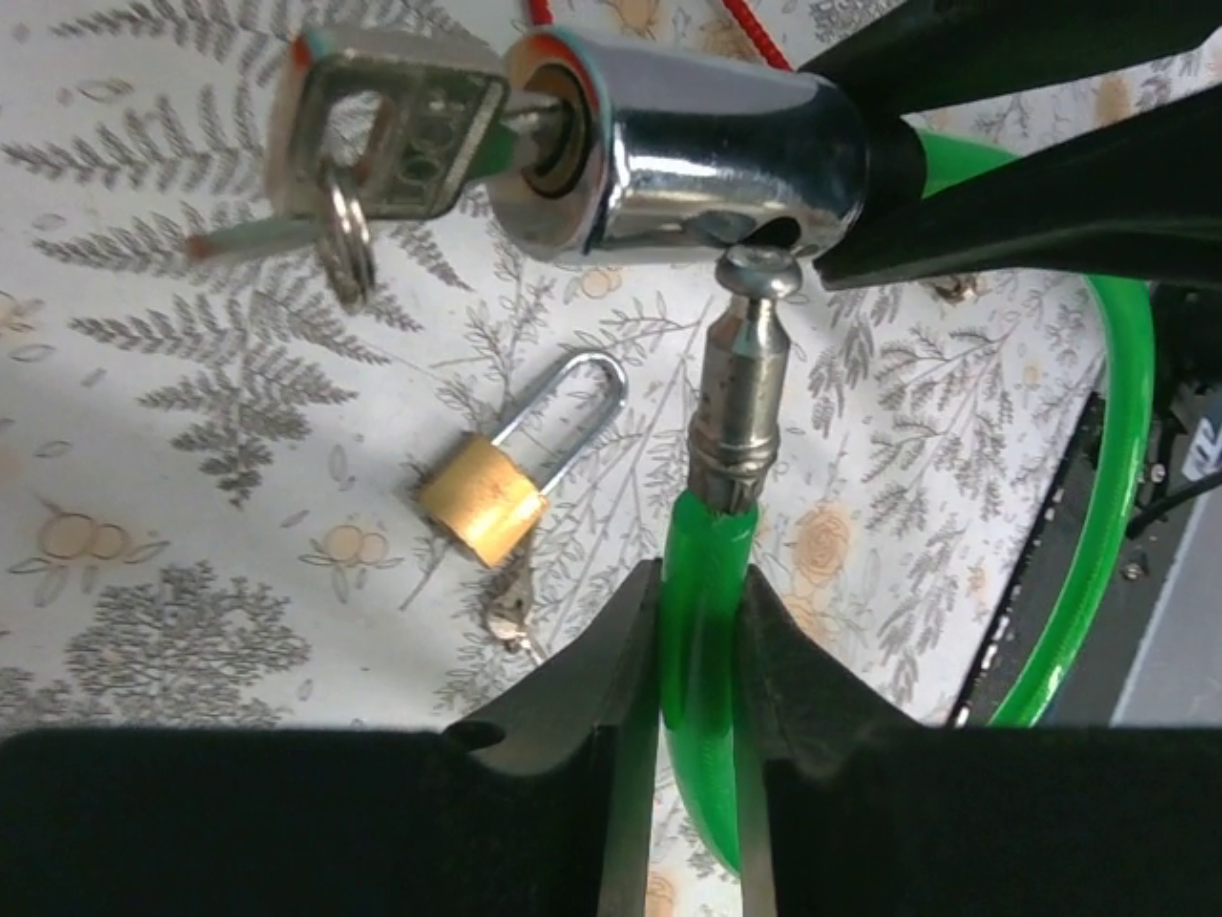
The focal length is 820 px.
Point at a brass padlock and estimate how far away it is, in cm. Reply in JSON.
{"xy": [484, 497], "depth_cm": 22.8}
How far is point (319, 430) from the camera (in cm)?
21.6
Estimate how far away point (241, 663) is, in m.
0.21
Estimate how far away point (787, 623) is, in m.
0.11
